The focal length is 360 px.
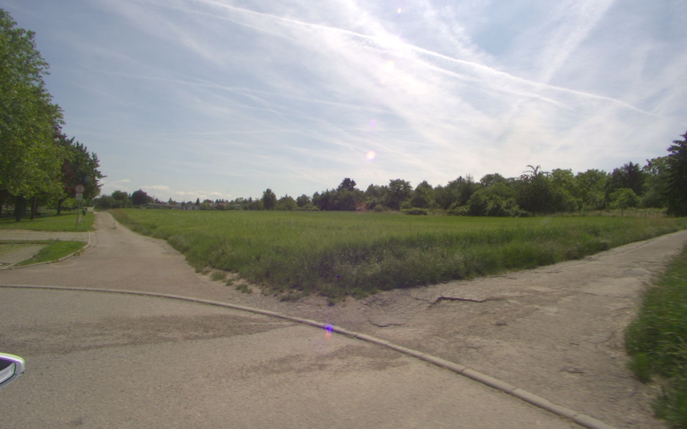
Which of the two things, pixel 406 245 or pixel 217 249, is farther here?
pixel 217 249

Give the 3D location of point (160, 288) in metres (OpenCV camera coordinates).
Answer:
(-3.90, 1.51, 7.79)

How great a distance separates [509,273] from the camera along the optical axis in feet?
28.7

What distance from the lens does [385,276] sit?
7.01m

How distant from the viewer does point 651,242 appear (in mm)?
17275

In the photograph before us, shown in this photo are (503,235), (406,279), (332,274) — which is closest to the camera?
(406,279)

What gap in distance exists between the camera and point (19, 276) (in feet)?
29.7

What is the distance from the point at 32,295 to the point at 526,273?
35.0 feet

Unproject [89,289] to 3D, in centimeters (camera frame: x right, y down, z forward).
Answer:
(-536, 153, 770)

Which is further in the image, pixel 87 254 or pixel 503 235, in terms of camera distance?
pixel 87 254

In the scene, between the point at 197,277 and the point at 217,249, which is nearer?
the point at 197,277

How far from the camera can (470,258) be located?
8.27 m

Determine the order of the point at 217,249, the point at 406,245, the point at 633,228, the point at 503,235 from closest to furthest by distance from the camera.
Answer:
the point at 406,245, the point at 503,235, the point at 217,249, the point at 633,228

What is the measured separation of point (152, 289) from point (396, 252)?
5.25 meters

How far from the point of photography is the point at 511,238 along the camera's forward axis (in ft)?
36.4

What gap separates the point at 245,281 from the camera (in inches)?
330

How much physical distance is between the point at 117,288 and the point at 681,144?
6444 centimetres

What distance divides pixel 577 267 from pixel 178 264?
38.5 feet

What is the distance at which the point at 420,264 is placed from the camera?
291 inches

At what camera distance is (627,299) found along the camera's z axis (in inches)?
228

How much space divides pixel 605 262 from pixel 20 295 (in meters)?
14.1

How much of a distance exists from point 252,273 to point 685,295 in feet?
24.4

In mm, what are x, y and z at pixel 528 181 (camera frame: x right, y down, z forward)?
(34369, -5912, 67052)
